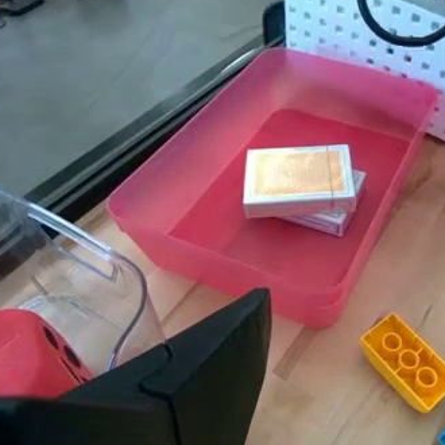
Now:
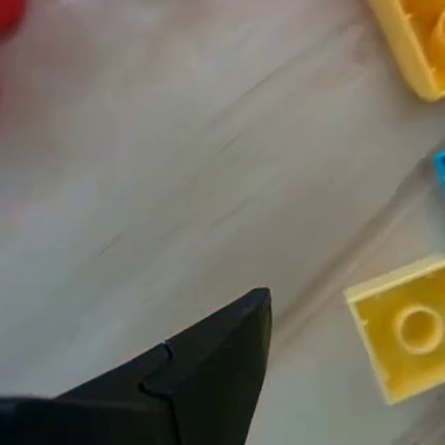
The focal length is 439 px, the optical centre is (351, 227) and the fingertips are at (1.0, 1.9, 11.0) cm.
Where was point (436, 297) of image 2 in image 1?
out of view
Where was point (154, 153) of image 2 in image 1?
out of view
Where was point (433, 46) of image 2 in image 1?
[417, 388]
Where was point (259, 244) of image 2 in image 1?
out of view
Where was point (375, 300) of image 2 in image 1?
out of view
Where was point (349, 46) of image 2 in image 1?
[378, 397]
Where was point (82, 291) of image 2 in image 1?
out of view
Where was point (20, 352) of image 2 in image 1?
out of view
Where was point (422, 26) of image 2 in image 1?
[409, 381]
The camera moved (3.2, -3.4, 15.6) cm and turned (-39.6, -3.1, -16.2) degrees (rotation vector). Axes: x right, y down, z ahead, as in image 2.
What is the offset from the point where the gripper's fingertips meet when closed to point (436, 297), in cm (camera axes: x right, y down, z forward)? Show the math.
In image 1: out of view, so can't triangulate
Depth ≈ 12.3 cm
Right of the camera = (x - centre x) * depth / focal length = (436 - 351) * 12.3 / 439 = 2.4 cm
Down from the camera = (y - centre y) * depth / focal length = (297 - 227) * 12.3 / 439 = 2.0 cm
Offset = (right, down, depth) - fingertips = (2.4, 2.0, 12.3) - (1.0, 1.9, 11.0) = (1.4, 0.1, 1.3) cm
Between the fingers? maybe
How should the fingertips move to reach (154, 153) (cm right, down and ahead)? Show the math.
In image 1: out of view, so can't triangulate
Depth ≈ 13.6 cm
Right of the camera = (x - centre x) * depth / focal length = (154 - 351) * 13.6 / 439 = -6.1 cm
Down from the camera = (y - centre y) * depth / focal length = (153 - 227) * 13.6 / 439 = -2.3 cm
Offset = (right, down, depth) - fingertips = (-6.1, -2.3, 13.6) - (1.0, 1.9, 11.0) = (-7.1, -4.2, 2.6) cm
Between the fingers? no
